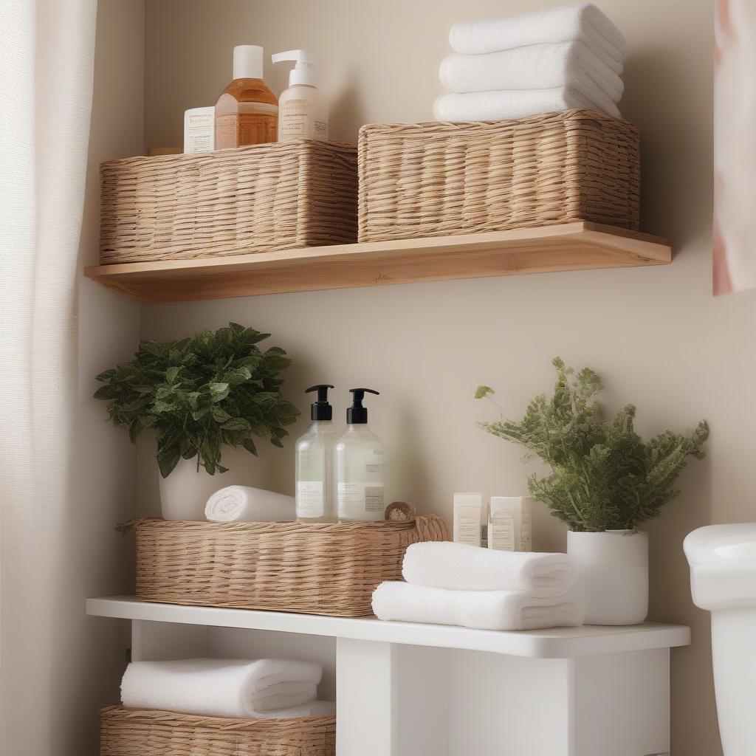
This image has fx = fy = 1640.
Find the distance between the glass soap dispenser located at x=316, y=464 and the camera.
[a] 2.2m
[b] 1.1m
a
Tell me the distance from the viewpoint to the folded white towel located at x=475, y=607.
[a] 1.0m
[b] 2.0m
b
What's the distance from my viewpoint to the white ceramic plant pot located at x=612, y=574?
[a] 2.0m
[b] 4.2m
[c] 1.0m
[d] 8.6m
a
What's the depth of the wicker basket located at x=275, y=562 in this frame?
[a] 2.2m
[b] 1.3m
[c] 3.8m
a
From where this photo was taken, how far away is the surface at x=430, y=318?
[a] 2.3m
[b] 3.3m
a
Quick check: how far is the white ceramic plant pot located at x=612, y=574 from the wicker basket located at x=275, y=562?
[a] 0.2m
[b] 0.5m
b
